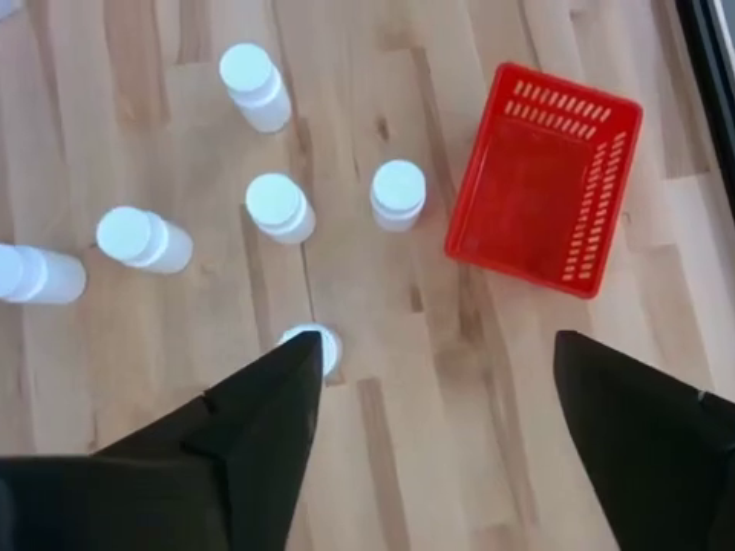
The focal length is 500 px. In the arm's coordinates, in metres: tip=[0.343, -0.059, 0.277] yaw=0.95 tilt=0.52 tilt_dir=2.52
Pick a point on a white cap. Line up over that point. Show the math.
White cap: pixel (247, 69)
Where the gripper would land: (418, 354)
Error right in the picture ≈ -0.119 m
Error up in the picture ≈ 0.194 m
Picture right, in the arm's axes = (cos(yaw), sin(yaw)) = (cos(0.95), sin(0.95)) = (0.582, 0.813)
Picture up, in the arm's axes = (-sin(yaw), cos(yaw)) = (-0.813, 0.582)
Move = error right × picture right + error up × picture up = -0.119 × (0.582, 0.813) + 0.194 × (-0.813, 0.582) = (-0.227, 0.016) m
Target = tip + move = (0.343, -0.059) + (-0.227, 0.016) = (0.116, -0.043) m
Length of the move = √((-0.227)² + 0.016²) = 0.228 m
Lined up to begin with (within 0.02 m)? 0.228 ≥ 0.02, so no
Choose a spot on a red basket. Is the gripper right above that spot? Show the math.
Red basket: pixel (536, 208)
Where the gripper would land: (418, 354)
Error right in the picture ≈ 0.099 m
Error up in the picture ≈ 0.118 m
Picture right, in the arm's axes = (cos(yaw), sin(yaw)) = (cos(0.95), sin(0.95)) = (0.582, 0.813)
Picture up, in the arm's axes = (-sin(yaw), cos(yaw)) = (-0.813, 0.582)
Move = error right × picture right + error up × picture up = 0.099 × (0.582, 0.813) + 0.118 × (-0.813, 0.582) = (-0.038, 0.149) m
Target = tip + move = (0.343, -0.059) + (-0.038, 0.149) = (0.305, 0.090) m
Length of the move = √((-0.038)² + 0.149²) = 0.154 m
Lined up (within 0.02 m)? 0.154 ≥ 0.02, so no
